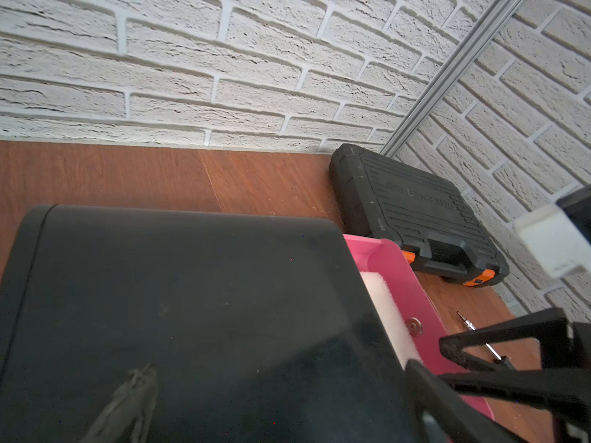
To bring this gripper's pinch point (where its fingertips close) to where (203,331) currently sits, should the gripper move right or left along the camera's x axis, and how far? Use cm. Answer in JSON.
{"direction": "left", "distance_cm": 3.8}

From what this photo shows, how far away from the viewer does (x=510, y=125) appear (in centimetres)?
60.4

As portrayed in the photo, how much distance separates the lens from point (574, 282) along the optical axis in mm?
546

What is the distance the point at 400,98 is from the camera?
677mm

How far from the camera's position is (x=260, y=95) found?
0.477 meters

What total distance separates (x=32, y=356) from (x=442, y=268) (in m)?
0.543

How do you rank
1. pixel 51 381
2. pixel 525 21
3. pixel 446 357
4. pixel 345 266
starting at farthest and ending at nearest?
pixel 525 21, pixel 446 357, pixel 345 266, pixel 51 381

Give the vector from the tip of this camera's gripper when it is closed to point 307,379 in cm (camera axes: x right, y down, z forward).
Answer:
(1.0, 1.9, 2.5)

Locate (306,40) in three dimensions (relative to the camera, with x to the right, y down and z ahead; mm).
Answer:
(18, -295, 443)

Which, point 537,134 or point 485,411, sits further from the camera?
point 537,134

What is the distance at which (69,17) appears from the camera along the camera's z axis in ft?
0.936

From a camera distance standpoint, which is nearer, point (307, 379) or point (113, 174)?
point (307, 379)

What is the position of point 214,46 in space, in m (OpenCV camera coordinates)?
(-0.125, -0.249, 0.380)

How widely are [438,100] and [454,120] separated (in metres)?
0.068

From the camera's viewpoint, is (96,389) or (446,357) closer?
(96,389)

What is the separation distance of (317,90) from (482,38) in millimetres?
417

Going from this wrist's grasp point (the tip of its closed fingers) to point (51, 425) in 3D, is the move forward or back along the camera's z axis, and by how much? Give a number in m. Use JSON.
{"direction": "back", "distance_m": 0.020}

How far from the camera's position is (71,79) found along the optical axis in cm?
32.6

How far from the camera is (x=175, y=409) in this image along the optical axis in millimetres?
90

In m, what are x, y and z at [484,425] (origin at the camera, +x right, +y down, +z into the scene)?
(0.048, 0.048, 0.064)

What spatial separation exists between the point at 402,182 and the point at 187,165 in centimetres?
44.1

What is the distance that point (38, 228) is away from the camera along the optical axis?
0.107 m

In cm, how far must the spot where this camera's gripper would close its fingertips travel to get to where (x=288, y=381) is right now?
2.7

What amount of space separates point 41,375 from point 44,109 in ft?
1.364

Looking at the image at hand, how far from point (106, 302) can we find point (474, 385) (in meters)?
0.225

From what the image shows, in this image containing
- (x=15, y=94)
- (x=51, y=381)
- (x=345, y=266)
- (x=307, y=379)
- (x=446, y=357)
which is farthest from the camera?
(x=15, y=94)

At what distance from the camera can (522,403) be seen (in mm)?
159
